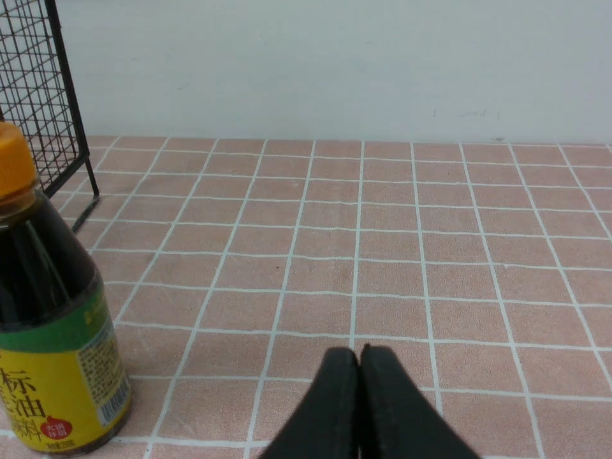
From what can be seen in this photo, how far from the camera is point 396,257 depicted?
1.356ft

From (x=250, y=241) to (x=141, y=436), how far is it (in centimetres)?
17.4

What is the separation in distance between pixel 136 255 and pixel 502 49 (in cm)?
37.1

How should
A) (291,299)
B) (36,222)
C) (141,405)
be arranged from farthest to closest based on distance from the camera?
1. (291,299)
2. (141,405)
3. (36,222)

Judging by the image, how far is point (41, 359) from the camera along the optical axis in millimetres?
244

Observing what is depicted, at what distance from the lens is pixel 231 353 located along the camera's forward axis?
0.333 metres

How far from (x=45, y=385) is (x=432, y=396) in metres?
0.185

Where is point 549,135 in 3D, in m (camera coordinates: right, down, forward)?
(0.247, -0.095, 0.577)

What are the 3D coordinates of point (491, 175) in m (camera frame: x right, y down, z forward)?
(0.171, -0.050, 0.526)

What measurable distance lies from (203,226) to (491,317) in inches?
8.76

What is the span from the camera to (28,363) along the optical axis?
0.796 feet

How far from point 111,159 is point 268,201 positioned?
0.174 meters

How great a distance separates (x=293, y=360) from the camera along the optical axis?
0.326m

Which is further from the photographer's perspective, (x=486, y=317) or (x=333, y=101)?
(x=333, y=101)

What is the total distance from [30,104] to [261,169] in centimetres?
21.0

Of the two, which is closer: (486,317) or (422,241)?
(486,317)

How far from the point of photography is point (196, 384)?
31.4 cm

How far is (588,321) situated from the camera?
13.96 inches

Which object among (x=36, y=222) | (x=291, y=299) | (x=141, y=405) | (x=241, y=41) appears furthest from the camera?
(x=241, y=41)

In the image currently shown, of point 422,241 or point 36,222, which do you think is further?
point 422,241

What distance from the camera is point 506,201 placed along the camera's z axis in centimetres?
48.4

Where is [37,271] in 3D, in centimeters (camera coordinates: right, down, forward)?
(-10.5, 1.7, 23.4)

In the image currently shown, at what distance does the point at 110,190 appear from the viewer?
504 millimetres
